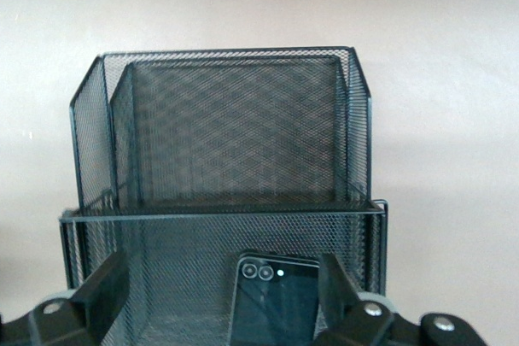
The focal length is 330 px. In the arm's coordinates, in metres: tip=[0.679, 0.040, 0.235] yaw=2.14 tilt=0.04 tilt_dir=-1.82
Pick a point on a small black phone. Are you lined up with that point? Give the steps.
Small black phone: at (274, 302)
Going straight down, the gripper lands at: (236, 212)
Offset right in the image ≈ 0.029 m
Offset up in the image ≈ -0.079 m
Image right, in the arm's axes = (cos(yaw), sin(yaw)) = (cos(2.14), sin(2.14)) = (-0.539, 0.842)
Image up, in the arm's axes = (-sin(yaw), cos(yaw)) = (-0.842, -0.539)
Move = offset right × image right + offset up × image up = 0.029 × (-0.539, 0.842) + (-0.079) × (-0.842, -0.539) = (0.051, 0.067) m
New position = tip + move = (0.679, 0.040) + (0.051, 0.067) = (0.730, 0.107) m
Distance to move = √(0.051² + 0.067²) = 0.084 m
Lined up (within 0.02 m)? 0.084 ≥ 0.02, so no
